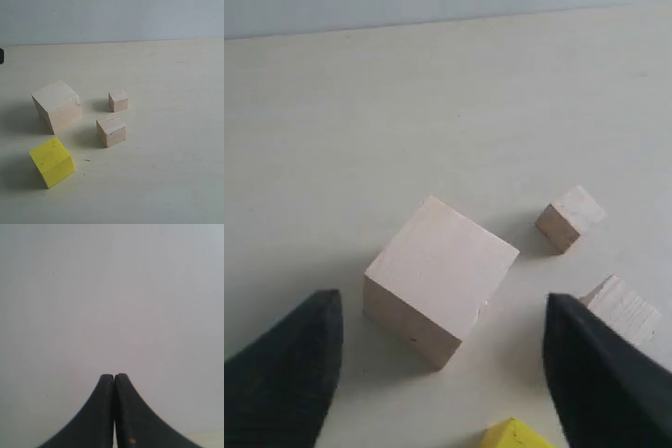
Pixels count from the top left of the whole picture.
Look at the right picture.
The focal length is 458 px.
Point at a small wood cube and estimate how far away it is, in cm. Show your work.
Position in the image: (569, 217)
Edges: (546, 236), (591, 198)
Span in the image = √((591 − 546)² + (236 − 198)²) = 59 px
Physical span ≈ 5.3 cm
Distance from the camera = focal length × physical span ÷ span in the image = 458 × 5.3 ÷ 59 = 41.1 cm
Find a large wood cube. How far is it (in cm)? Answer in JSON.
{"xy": [438, 280], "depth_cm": 30.6}
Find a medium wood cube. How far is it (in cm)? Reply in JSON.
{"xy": [622, 307], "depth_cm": 34.3}
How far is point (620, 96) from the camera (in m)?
0.562
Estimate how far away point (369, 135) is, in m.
0.465
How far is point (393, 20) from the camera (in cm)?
56.0
